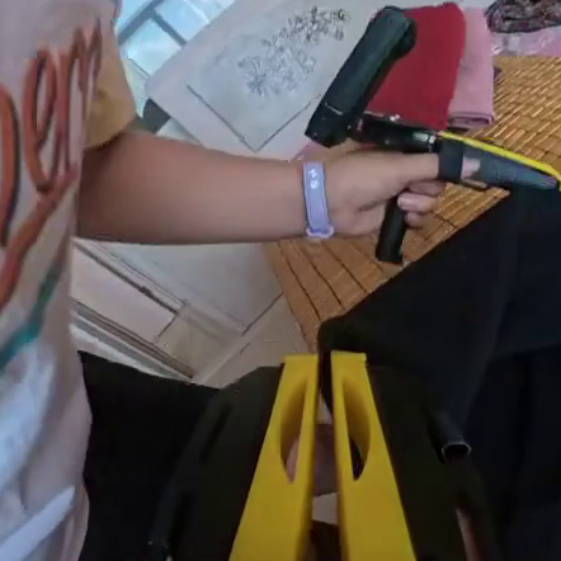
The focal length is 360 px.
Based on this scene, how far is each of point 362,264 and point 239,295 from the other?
3.422 ft

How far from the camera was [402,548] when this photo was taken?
5.0 centimetres

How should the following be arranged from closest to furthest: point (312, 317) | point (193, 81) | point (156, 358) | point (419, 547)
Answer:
point (419, 547) < point (312, 317) < point (193, 81) < point (156, 358)

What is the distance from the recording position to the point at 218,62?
1.012m

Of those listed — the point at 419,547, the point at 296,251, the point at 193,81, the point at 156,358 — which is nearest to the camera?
the point at 419,547

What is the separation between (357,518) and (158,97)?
1239 mm

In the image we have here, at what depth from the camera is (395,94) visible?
0.606 metres

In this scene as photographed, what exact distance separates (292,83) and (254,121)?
0.547 ft

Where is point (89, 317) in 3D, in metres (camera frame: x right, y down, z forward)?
(-0.918, 0.144, 1.589)

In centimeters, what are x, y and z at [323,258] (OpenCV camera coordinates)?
(6.9, -3.8, 59.4)

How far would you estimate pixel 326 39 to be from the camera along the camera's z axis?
3.272ft

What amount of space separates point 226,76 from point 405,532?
120.6 cm

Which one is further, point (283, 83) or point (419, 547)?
point (283, 83)

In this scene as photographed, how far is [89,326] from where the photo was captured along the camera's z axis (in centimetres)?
154.7

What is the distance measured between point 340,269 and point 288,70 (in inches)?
31.95

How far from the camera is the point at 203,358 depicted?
1838 mm

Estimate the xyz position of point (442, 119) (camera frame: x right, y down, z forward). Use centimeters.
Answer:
(26.1, -28.3, 54.4)

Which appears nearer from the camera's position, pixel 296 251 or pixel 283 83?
pixel 296 251

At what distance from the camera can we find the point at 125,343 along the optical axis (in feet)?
5.365

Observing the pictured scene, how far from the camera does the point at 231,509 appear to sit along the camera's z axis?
0.201 feet

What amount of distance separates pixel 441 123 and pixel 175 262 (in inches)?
44.05

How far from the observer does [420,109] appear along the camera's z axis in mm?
569

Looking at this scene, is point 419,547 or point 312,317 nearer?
point 419,547
